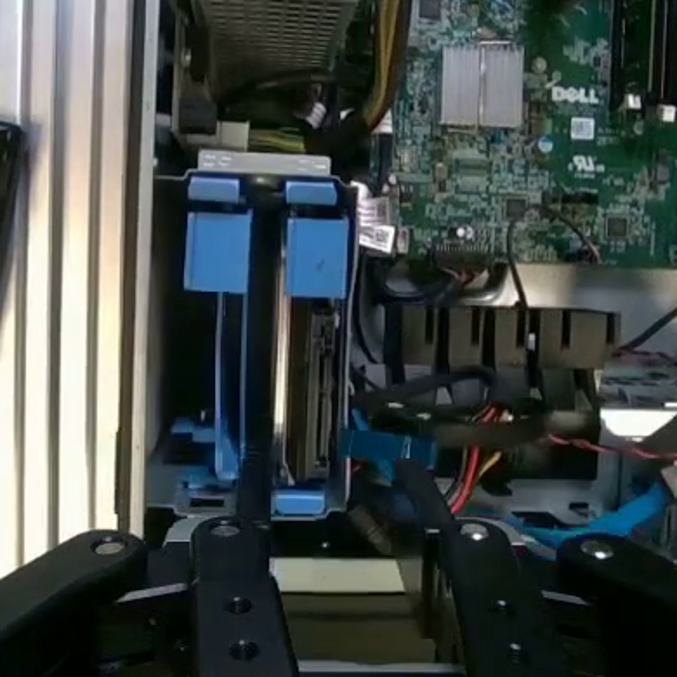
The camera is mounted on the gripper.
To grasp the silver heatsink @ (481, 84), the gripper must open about 0.044 m.
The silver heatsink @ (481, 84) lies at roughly 0.364 m from the camera.
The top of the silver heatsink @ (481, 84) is 0.025 m above the table.
